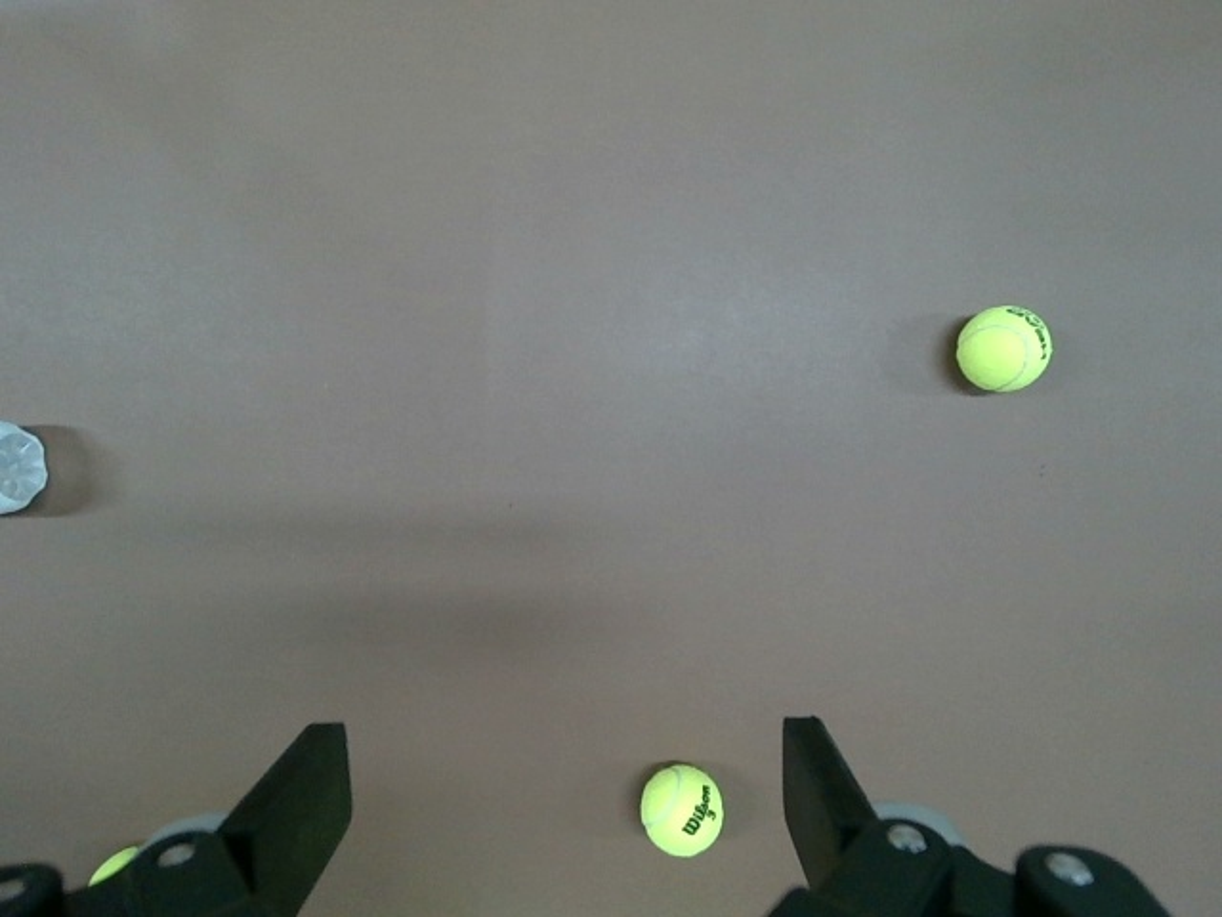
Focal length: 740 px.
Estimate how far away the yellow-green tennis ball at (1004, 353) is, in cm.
56.4
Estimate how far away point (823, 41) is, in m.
0.585
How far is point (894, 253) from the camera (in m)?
0.599
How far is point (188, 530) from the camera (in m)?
0.623
